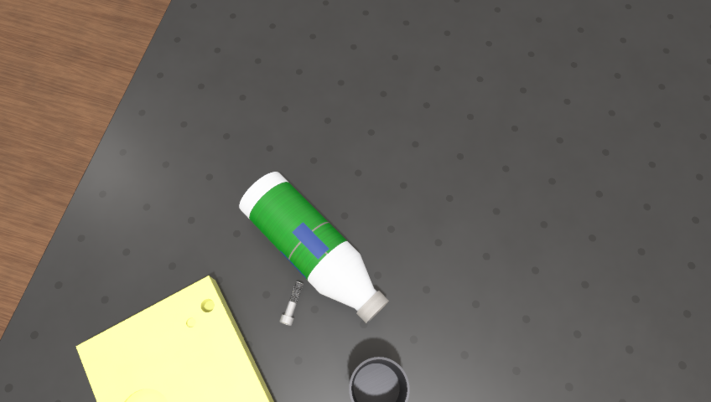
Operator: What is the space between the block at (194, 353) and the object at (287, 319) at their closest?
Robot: 3.8 centimetres
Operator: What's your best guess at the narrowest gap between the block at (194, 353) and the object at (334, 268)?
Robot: 6.4 centimetres
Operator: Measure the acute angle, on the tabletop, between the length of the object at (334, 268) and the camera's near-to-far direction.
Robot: 45 deg
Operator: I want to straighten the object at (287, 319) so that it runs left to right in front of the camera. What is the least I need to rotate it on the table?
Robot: 73 deg
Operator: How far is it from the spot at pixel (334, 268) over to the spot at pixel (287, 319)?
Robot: 7.4 centimetres
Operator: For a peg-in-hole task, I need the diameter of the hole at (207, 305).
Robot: 1.3 centimetres
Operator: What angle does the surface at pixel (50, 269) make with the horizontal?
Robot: 0 deg
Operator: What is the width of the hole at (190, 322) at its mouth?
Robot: 0.9 centimetres
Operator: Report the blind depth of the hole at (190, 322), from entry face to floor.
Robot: 0.3 centimetres
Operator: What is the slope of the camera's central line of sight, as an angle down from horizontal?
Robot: 71 deg
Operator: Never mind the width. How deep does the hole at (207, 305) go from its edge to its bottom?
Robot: 1.2 centimetres
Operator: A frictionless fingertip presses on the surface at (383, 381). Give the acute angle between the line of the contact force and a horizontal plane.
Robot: 90 deg
